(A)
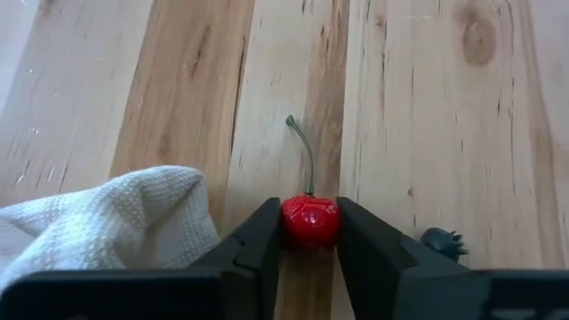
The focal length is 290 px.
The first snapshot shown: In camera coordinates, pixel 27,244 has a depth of 70mm.
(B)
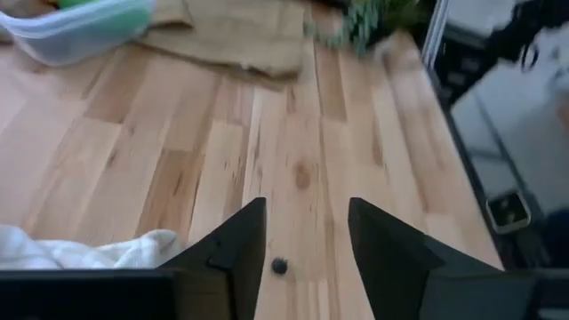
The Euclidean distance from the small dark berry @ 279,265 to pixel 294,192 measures 81mm.
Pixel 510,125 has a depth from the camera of 2278mm.
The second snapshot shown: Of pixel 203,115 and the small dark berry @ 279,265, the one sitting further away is pixel 203,115.
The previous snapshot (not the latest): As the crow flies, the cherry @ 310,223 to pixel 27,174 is 102mm.
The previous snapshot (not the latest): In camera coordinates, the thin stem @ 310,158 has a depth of 115mm.
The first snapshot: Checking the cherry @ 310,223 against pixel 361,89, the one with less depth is the cherry @ 310,223.
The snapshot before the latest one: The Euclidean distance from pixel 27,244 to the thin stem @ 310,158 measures 89mm.
